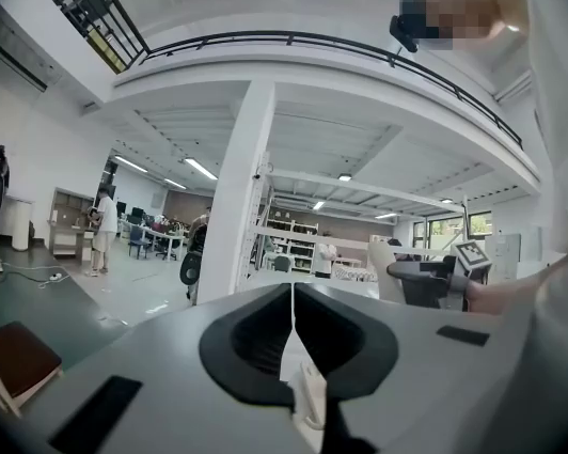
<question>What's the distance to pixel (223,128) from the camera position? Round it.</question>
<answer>It's 222 cm away.</answer>
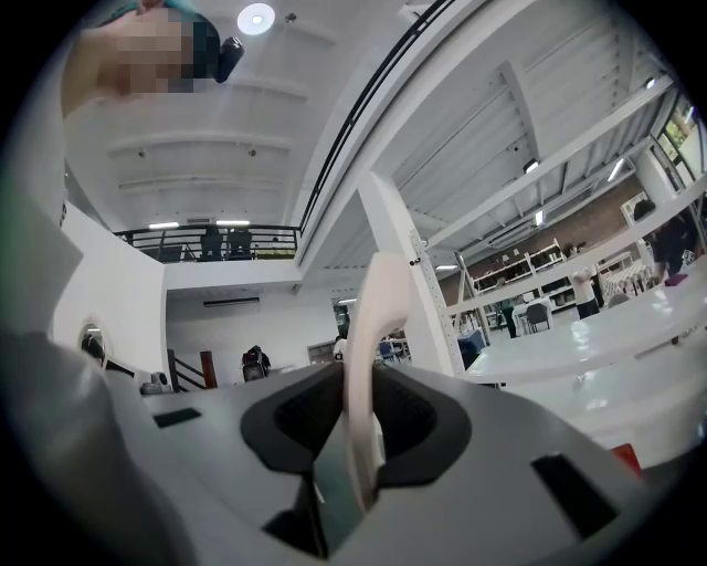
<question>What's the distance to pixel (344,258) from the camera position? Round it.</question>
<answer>It's 336 cm away.</answer>
